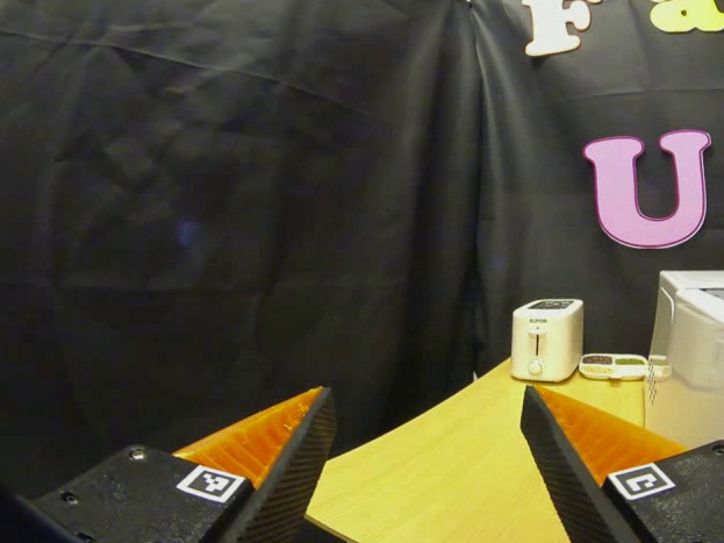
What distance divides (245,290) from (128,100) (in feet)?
1.168

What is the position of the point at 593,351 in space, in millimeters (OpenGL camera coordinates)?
(557, -245, -775)

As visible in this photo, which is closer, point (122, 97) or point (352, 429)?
point (122, 97)

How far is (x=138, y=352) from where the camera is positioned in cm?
42.9

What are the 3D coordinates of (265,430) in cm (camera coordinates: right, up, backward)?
(-3.4, -6.2, -11.4)

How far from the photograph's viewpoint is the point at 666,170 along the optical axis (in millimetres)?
598

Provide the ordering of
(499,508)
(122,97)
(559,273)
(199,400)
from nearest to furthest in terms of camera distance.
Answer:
(499,508) → (122,97) → (199,400) → (559,273)

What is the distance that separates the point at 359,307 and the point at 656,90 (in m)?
0.893

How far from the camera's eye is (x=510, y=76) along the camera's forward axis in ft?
2.907

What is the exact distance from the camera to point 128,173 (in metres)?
0.408

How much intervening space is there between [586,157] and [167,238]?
90.2 centimetres

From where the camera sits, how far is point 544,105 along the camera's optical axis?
2.680 feet

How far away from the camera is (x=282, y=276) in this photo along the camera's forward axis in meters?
0.579

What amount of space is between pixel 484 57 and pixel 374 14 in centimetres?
47.2

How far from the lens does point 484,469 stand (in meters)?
0.374

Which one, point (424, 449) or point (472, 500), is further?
point (424, 449)

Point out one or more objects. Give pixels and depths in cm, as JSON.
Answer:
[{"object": "table", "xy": [450, 490], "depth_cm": 33.8}, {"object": "toaster", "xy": [546, 340], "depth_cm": 64.0}, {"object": "small tray", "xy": [615, 368], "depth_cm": 62.5}]

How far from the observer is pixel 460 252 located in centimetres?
90.4
